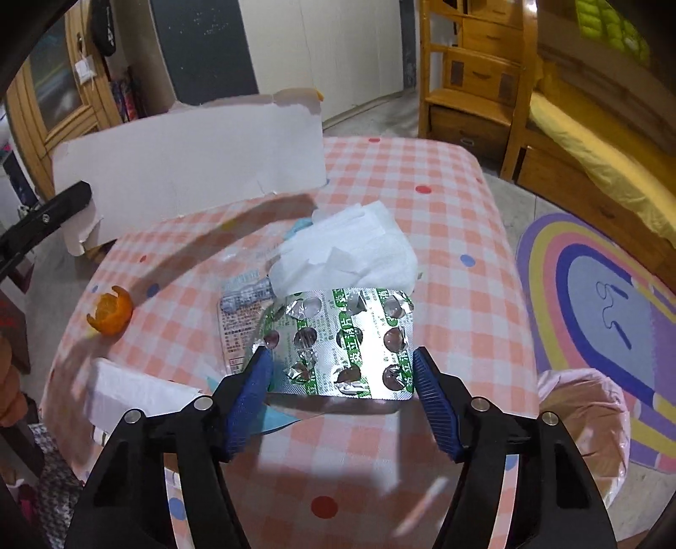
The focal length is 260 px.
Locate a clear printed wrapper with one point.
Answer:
[241, 312]

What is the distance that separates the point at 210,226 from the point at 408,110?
6.282 feet

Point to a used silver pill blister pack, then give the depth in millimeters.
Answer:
[347, 346], 115 millimeters

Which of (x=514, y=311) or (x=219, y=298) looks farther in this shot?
(x=219, y=298)

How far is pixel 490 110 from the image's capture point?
83.7cm

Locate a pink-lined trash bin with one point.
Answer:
[592, 414]

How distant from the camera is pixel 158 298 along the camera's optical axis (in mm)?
176

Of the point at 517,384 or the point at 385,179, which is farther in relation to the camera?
the point at 385,179

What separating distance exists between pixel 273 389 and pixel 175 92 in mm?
1082

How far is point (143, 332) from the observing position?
0.16m

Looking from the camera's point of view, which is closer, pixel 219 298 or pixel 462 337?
pixel 462 337

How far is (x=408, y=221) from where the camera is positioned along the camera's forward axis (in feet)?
0.64

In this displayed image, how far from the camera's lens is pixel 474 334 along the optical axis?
0.14 metres

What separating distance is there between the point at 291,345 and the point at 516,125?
116.8 centimetres

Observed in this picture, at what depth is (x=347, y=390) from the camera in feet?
0.35

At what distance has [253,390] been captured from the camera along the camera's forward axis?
88 mm

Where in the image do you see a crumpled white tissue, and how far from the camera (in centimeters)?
(354,253), 14.9 centimeters

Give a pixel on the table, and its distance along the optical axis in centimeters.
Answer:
(444,202), 20.8 centimeters

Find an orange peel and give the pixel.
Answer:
[110,312]

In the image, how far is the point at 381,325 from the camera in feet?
0.39

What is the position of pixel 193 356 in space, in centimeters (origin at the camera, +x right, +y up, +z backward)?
(-9.4, -4.4, -14.3)

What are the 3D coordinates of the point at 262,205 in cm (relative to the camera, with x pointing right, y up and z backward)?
(-7.5, 7.8, -23.0)

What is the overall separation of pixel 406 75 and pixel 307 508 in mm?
2600
